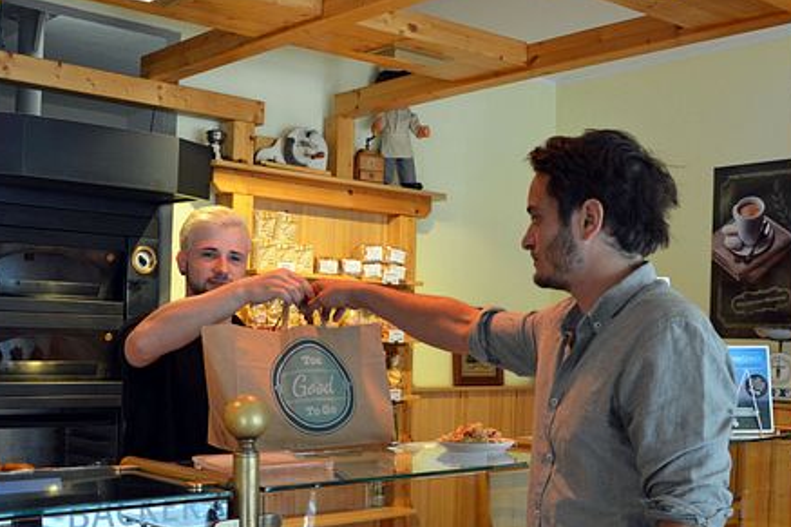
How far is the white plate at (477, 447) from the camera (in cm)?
219.7
